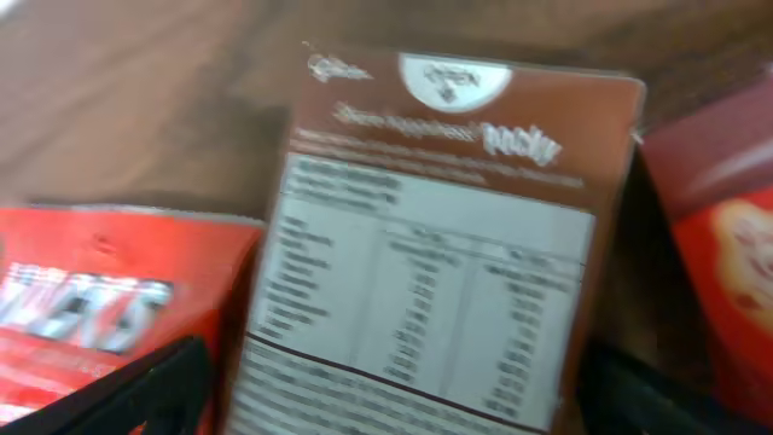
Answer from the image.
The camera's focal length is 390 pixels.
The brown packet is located 3 cm from the end effector's fingertips.
